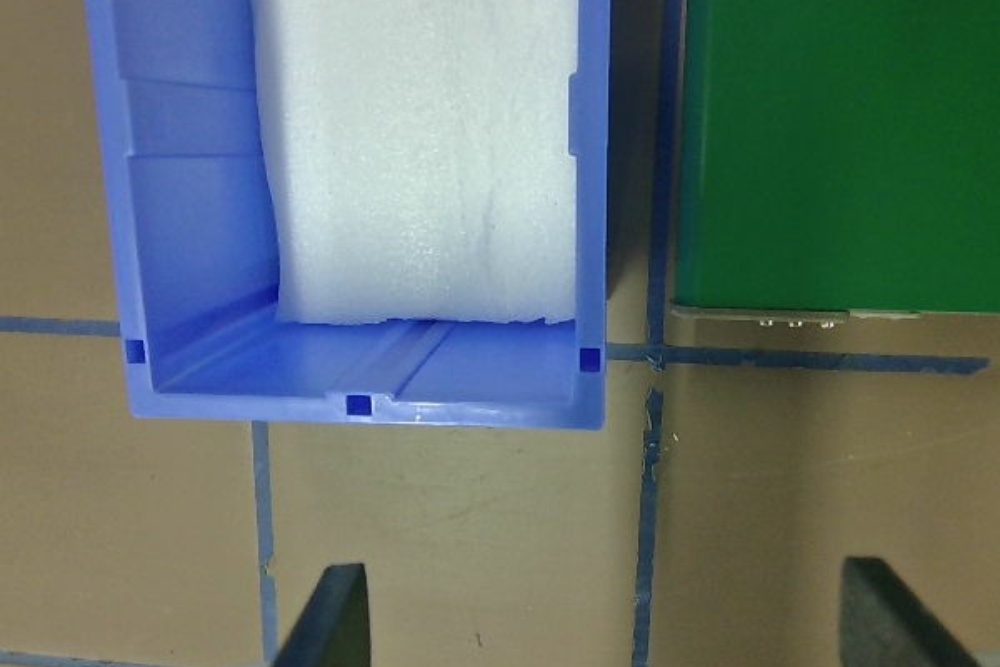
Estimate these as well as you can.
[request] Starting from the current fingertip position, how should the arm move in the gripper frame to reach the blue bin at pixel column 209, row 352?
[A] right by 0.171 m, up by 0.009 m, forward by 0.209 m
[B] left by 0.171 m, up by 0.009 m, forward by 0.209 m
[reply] [B]
